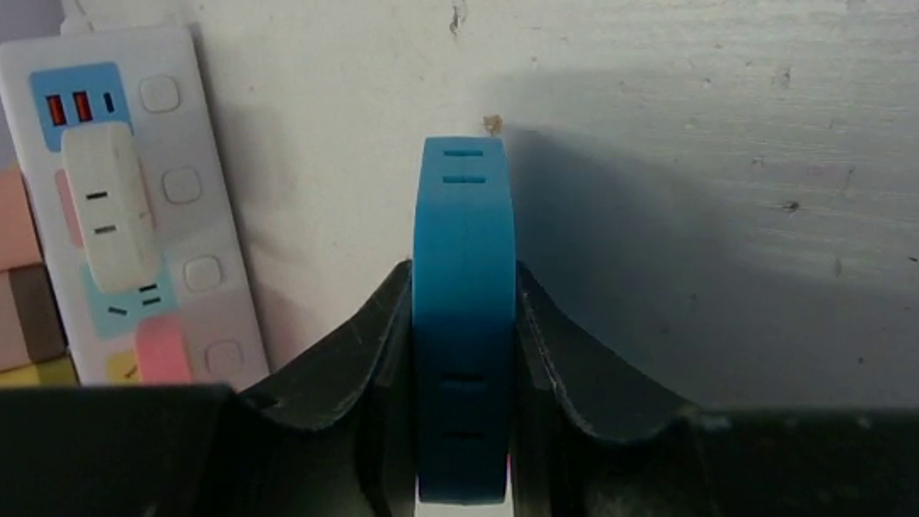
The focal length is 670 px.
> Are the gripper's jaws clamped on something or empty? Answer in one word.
Clamped
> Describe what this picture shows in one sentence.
A dark gripper holds a blue block-like plug with slots over a worn whitish surface, with a white power strip holding a cream plug and a pink item to the left.
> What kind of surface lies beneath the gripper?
It is a pale, whitish surface with scuffs and small chipped marks.
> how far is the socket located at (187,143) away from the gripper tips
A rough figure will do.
Straight-line range from the fingertips to the socket located at (187,143): 203 millimetres.
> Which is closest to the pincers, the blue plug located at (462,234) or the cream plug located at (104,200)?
When the blue plug located at (462,234) and the cream plug located at (104,200) are compared by distance to the fingertips, the closer is the blue plug.
